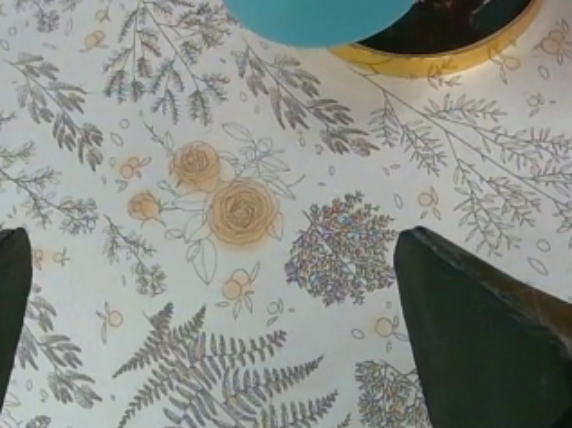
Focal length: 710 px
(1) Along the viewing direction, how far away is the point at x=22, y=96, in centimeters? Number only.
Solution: 44.0
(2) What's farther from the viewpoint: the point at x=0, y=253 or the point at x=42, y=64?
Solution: point at x=42, y=64
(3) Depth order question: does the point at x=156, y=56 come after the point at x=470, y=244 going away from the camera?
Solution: Yes.
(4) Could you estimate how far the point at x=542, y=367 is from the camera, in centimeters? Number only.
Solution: 8.9
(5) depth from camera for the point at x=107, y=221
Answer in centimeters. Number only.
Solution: 40.4
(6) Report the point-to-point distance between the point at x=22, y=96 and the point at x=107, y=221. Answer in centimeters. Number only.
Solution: 11.0
